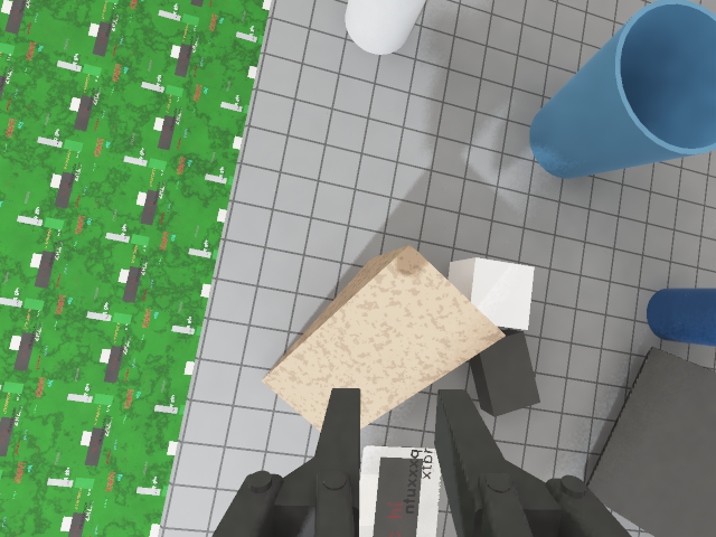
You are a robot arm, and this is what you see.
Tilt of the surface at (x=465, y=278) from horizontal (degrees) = 90
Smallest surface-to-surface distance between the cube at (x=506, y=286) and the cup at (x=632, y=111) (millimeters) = 75
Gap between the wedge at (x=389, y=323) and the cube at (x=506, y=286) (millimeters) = 5
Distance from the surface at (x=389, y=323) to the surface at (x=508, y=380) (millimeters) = 107
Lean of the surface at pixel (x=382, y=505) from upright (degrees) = 90
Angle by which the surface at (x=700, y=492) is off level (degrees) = 41
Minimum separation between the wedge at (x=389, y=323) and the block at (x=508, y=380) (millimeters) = 23
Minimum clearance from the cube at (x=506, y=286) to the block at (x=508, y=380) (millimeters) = 5
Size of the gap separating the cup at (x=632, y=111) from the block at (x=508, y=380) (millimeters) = 113
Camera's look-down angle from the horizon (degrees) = 79
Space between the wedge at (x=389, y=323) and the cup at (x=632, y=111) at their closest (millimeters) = 124
